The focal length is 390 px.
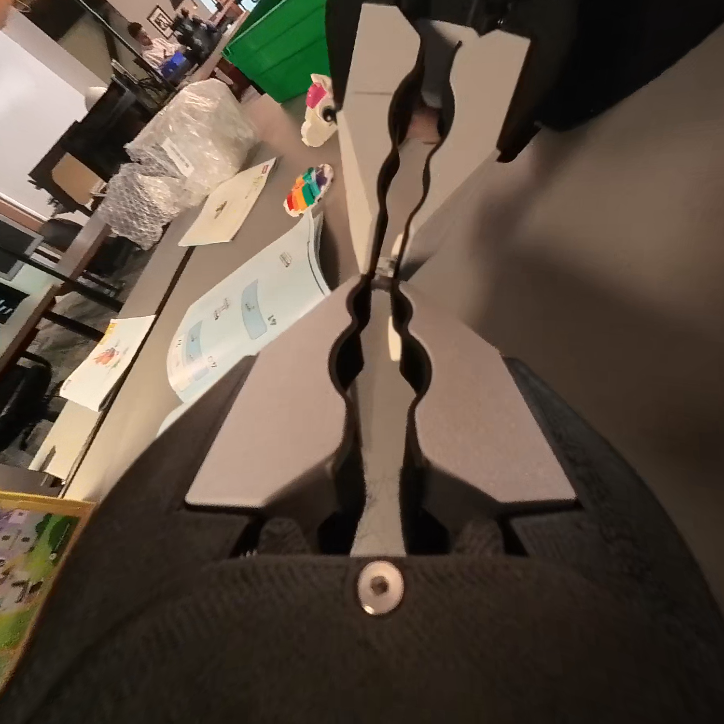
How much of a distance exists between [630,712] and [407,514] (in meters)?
0.138

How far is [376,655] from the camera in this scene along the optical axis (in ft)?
0.158

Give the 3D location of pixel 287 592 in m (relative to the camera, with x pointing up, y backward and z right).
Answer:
(-0.029, -0.054, -0.009)

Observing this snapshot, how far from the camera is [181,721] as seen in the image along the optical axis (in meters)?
0.045

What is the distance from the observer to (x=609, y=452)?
0.236 feet

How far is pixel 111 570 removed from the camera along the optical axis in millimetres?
61

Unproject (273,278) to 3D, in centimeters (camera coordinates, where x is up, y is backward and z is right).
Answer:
(6.8, -30.7, -6.9)

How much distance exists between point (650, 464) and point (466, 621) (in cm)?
11.3

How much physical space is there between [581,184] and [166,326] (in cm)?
44.5

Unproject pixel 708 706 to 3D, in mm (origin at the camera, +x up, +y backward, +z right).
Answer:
(-36, -43, 37)

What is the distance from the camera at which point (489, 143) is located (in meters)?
0.132

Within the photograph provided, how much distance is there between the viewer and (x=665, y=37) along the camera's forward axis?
0.171m

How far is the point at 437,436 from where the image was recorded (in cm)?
7.7

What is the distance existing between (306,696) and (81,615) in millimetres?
33

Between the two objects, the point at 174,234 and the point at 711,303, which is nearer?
the point at 711,303

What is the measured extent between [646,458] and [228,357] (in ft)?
0.916

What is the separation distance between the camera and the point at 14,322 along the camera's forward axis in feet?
7.083

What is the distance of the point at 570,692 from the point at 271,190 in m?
0.494

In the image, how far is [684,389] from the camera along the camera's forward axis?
128 millimetres
